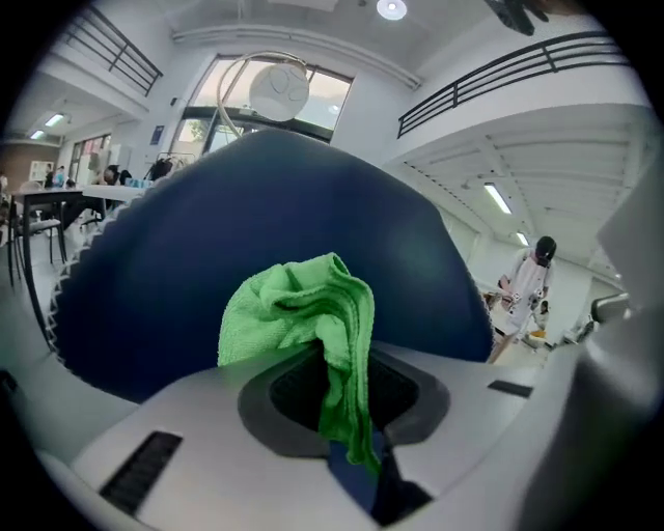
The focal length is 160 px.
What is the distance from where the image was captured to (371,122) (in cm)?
272.5

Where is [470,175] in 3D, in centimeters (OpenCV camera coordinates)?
(273.9, -179.6, 231.9)

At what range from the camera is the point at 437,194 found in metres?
3.562

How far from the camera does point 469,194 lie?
3.067 metres

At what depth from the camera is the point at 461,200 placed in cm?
368.1

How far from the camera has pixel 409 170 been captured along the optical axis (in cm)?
314.6

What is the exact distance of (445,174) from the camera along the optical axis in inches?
109.56

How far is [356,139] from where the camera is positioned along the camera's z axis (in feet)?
9.223

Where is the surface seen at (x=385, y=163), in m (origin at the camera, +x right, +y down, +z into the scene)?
(1.085, -2.173, 2.936)

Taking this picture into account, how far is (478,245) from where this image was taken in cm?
470.3

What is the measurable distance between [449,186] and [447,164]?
1.081m

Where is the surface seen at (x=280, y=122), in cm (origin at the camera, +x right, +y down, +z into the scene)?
(-112.4, -295.3, 250.4)

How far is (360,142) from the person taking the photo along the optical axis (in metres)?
2.841
